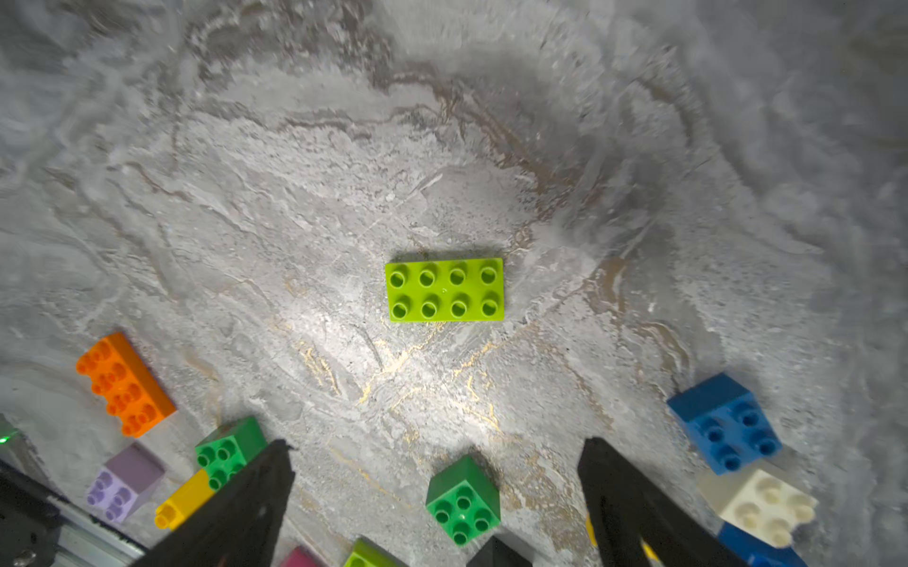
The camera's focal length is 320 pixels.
Prompt: To reach the lime lego brick at (452, 290), does the yellow brick at (194, 493) need to go left or right, judging by the image?
Response: Right.

Prompt: Image-space vertical direction needed to move the lime lego brick at (452, 290) onto the yellow brick at (194, 493): up or down?
Response: Down.

Prompt: The small green brick at (461, 499) is the destination. Which way should the yellow brick at (194, 493) be pushed: left or right?
Response: Right.

